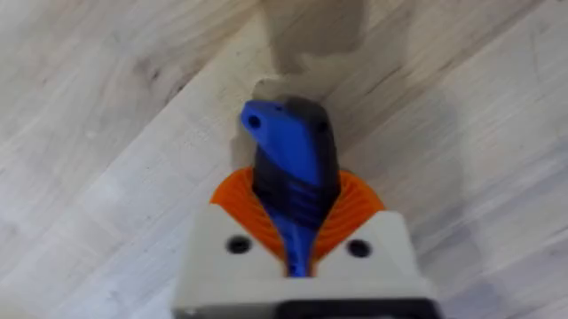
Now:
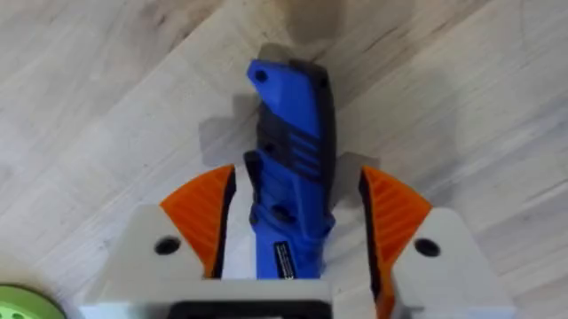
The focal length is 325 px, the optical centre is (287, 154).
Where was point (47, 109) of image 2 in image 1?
[47, 167]
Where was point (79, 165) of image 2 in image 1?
[82, 219]
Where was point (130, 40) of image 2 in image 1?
[125, 96]
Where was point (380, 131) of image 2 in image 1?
[388, 172]
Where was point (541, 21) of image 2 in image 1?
[555, 53]
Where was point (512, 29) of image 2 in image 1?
[524, 63]
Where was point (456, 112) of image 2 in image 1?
[469, 150]
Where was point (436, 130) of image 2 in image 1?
[448, 168]
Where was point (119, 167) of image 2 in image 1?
[122, 219]
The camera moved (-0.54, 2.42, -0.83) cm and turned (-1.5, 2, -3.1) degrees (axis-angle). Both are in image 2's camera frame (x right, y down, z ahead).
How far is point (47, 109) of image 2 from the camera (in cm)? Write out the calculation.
Same point in image 1: (47, 167)
Lens distortion: small
Corrected for the turn = (47, 167) rotated by (1.5, -2, 3.1) degrees = (29, 145)
Disparity in y = 145 - 109 = 36 px
Pixels from centre = 145 - 154 = -9 px
Depth = (focal length * move down - pixels from centre * move ahead) / disparity = (325 * 2.42 - (-9) * (-0.83)) / 36 = (786.5 - 7.47) / 36 = 779.03 / 36 = 21.6 cm
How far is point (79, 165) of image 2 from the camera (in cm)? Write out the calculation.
Same point in image 1: (82, 219)
Lens distortion: small
Corrected for the turn = (82, 219) rotated by (1.5, -2, 3.1) degrees = (64, 200)
Disparity in y = 200 - 165 = 35 px
Pixels from centre = 200 - 154 = 46 px
Depth = (focal length * move down - pixels from centre * move ahead) / disparity = (325 * 2.42 - 46 * (-0.83)) / 35 = (786.5 - (-38.18)) / 35 = 824.68 / 35 = 23.6 cm
